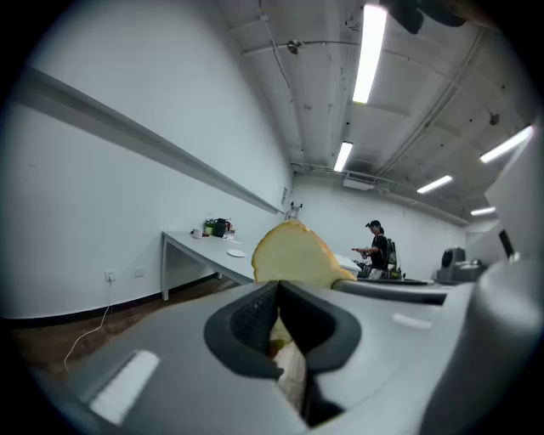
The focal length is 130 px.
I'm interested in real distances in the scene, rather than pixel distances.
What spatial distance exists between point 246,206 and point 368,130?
2807mm

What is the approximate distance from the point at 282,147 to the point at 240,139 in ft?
5.271

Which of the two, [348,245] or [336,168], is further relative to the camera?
[348,245]

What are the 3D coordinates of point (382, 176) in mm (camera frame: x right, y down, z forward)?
(3274, -1251, 3043)

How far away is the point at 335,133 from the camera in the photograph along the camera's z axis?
7.343 feet

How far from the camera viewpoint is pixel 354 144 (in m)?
2.394

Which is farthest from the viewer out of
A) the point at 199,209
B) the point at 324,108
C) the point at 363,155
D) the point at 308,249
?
the point at 363,155

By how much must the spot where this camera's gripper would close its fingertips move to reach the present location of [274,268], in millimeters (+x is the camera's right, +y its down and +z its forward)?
(-7, 7, 38)

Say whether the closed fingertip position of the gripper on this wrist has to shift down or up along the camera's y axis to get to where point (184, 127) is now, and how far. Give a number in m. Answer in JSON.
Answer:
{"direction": "up", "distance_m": 0.780}

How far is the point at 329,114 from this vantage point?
1.820m

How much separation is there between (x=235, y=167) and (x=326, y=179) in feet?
11.140

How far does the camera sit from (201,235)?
120.8 centimetres

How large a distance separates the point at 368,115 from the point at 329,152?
52.50 inches

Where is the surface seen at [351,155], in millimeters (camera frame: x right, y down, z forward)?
(2022, -1612, 2827)

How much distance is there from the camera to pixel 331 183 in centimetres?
391.7

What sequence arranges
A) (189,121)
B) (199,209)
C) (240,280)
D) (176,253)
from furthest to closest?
(199,209), (176,253), (189,121), (240,280)

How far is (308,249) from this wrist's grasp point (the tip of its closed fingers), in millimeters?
47

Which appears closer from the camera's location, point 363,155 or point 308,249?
point 308,249

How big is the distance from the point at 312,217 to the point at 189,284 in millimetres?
3590

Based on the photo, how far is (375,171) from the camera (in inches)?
120.29

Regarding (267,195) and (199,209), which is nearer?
(199,209)

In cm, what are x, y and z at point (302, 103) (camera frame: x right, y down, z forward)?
(49.9, -198.5, 174.5)

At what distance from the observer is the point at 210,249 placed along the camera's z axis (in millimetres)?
911

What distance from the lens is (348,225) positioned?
3.627m

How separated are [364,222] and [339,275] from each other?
4365 mm

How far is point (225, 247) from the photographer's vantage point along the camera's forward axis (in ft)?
3.502

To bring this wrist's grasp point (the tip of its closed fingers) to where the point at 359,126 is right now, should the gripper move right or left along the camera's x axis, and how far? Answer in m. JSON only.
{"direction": "right", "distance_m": 1.646}
